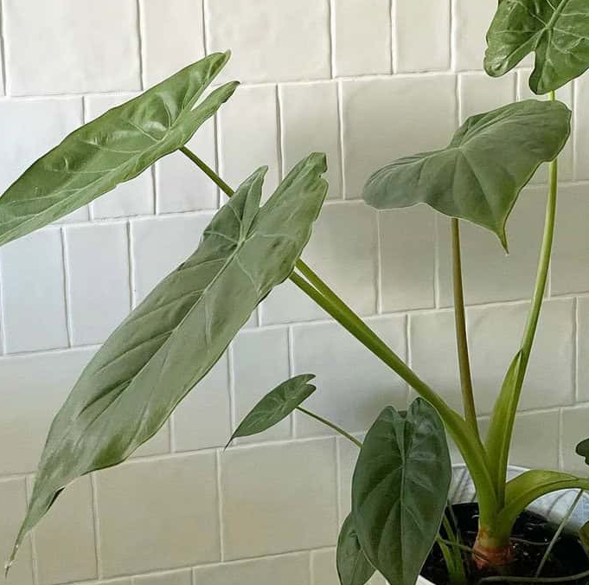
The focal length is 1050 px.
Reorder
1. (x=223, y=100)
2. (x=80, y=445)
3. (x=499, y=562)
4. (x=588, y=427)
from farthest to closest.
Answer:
1. (x=588, y=427)
2. (x=499, y=562)
3. (x=223, y=100)
4. (x=80, y=445)

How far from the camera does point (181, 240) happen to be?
4.12ft

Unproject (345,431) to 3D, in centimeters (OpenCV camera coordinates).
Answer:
(7, 18, 136)

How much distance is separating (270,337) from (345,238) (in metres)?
0.15

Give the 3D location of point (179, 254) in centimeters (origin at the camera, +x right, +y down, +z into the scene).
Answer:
(-14, -5, 126)

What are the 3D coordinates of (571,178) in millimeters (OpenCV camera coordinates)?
(354, -146, 1353)

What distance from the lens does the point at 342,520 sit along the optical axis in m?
1.39

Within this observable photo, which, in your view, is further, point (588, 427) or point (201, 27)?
point (588, 427)

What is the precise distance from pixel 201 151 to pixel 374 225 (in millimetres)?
234

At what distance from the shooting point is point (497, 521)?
1.12 metres

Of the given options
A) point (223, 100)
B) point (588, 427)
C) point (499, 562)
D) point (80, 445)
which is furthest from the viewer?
point (588, 427)

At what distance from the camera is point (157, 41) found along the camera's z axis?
1.20 m

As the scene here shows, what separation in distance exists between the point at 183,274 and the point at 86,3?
18.7 inches

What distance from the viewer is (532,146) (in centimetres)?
78

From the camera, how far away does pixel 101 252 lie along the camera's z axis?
124 cm

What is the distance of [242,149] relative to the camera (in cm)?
125

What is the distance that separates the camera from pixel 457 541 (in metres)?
1.17

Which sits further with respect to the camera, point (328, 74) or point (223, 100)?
point (328, 74)

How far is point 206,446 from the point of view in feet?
4.34

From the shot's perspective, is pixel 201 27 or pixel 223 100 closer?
pixel 223 100

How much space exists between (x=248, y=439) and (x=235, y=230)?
0.50 meters

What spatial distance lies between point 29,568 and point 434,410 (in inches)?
22.5

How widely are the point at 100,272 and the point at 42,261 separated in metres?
0.07
